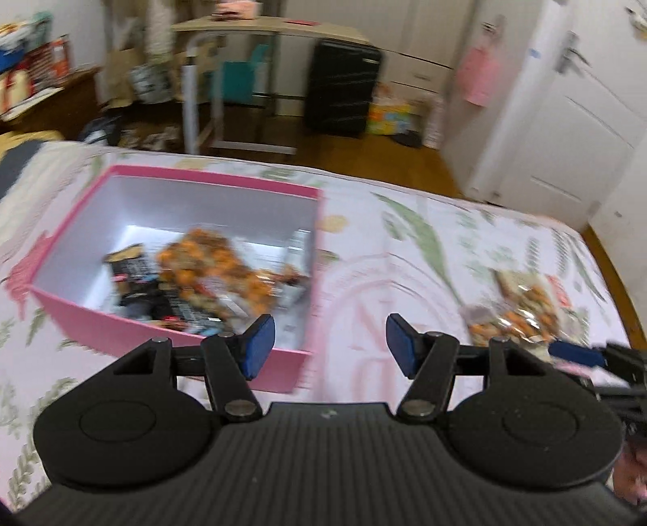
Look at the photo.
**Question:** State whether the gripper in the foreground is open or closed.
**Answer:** It is open.

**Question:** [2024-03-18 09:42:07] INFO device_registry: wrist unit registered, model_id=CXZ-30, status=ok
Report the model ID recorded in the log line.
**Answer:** The model ID recorded in the log line is CXZ-30.

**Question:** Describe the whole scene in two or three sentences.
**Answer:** A black gripper with blue fingertips is held over a bed or table covered in a white cloth with a leafy print. An open pink box with snack packs inside sits on the left, and another snack pack lies on the cloth to the right. In the background are a desk, a black suitcase, cabinets and a white door.

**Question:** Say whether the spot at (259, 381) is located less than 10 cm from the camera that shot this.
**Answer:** no

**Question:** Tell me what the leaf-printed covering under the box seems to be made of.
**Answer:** It seems to be made of fabric.

